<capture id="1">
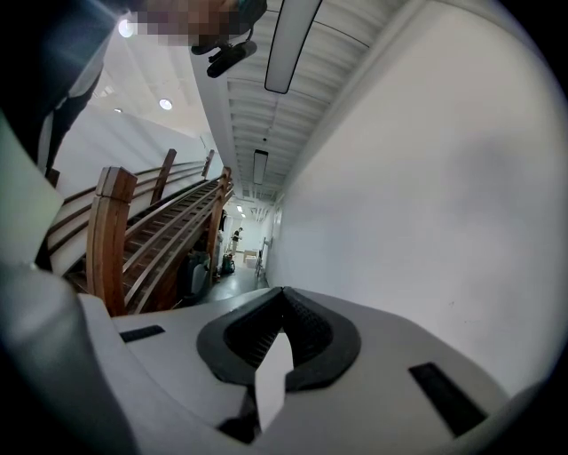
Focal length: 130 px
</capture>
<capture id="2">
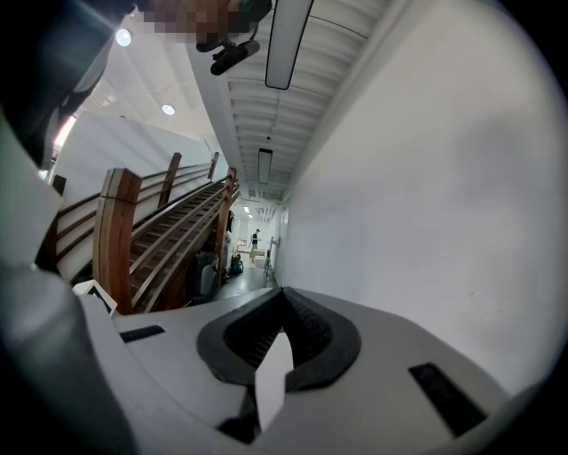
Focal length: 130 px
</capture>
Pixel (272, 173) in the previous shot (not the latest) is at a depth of 2.8 m.
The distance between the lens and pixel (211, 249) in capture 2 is 2.2 m.
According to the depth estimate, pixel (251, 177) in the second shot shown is 3.0 m from the camera.
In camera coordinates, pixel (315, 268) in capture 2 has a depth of 1.2 m.
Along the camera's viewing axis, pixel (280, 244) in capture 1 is 2.2 m out.
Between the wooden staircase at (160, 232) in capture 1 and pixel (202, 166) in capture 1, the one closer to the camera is the wooden staircase at (160, 232) in capture 1.
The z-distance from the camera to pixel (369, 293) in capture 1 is 0.5 m.
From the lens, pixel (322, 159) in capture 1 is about 1.1 m away.
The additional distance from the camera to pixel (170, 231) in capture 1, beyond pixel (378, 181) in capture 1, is 1.0 m.
